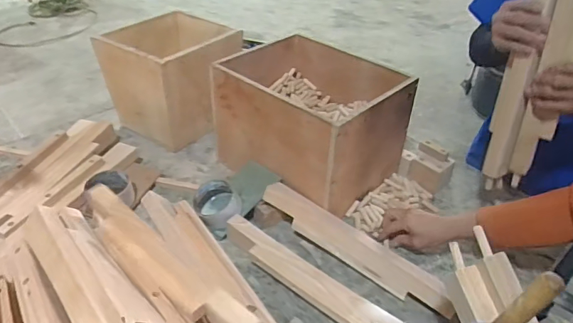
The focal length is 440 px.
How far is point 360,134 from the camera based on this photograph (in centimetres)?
78.2

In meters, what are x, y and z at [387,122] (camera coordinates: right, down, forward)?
(0.195, -0.075, 0.853)

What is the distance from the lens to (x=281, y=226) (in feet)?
2.779

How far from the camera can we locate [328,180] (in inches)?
30.83

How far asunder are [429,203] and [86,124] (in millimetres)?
795

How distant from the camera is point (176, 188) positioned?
3.061 feet

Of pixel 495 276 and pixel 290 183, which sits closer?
pixel 495 276

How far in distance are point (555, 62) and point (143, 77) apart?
0.772 metres

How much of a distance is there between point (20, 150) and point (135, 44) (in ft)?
1.210

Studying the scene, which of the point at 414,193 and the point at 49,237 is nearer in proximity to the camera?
the point at 49,237

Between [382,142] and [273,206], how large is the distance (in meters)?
0.252

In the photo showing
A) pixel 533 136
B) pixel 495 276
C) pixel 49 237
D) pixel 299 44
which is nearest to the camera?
pixel 495 276

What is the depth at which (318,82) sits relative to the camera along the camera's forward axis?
1.069 metres

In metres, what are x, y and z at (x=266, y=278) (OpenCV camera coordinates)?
(-0.035, 0.200, 0.758)

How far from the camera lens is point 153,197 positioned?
2.660 ft

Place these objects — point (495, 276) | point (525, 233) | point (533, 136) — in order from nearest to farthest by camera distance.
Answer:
point (495, 276) < point (525, 233) < point (533, 136)

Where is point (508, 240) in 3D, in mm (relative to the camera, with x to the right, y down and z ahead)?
(353, 125, 703)

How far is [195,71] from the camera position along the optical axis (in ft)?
3.259

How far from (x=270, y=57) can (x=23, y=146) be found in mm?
621

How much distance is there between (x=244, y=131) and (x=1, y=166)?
0.558 meters

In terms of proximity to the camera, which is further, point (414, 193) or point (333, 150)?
point (414, 193)

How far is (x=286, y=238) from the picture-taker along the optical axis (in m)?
0.837

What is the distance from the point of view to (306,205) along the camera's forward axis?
797mm
